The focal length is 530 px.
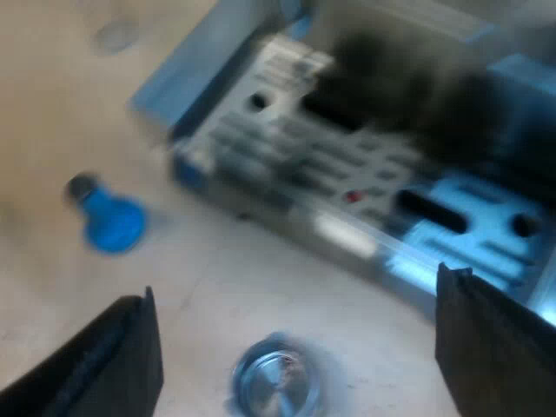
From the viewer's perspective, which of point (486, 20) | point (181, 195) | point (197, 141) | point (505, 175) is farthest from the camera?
point (181, 195)

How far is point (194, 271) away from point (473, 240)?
8.50 inches

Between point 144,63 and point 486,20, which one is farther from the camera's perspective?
point 144,63

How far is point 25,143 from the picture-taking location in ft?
1.67

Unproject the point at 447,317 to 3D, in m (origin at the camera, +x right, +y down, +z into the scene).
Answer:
(0.033, 0.020, 0.109)

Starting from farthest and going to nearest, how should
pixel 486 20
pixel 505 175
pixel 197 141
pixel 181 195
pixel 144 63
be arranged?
1. pixel 144 63
2. pixel 181 195
3. pixel 197 141
4. pixel 505 175
5. pixel 486 20

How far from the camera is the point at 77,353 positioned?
79 mm

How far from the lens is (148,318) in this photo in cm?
10.5

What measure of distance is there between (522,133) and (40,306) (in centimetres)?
39.3

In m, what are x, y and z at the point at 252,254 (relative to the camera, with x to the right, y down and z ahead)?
(-0.027, 0.031, 0.434)

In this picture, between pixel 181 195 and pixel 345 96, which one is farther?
pixel 181 195

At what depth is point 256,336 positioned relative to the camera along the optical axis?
1.325ft

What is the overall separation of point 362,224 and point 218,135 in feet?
0.45

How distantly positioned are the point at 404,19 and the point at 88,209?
267 mm

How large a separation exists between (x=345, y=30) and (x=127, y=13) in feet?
0.94

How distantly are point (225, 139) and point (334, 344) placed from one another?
0.585 ft

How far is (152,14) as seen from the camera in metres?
0.57

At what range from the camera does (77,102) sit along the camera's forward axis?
527 millimetres

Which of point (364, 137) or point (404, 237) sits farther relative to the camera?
point (364, 137)

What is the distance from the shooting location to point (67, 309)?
1.410 ft

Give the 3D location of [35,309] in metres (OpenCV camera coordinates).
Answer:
(-0.202, 0.074, 0.433)

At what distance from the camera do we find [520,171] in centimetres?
38.0

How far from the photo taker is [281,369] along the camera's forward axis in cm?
38.1
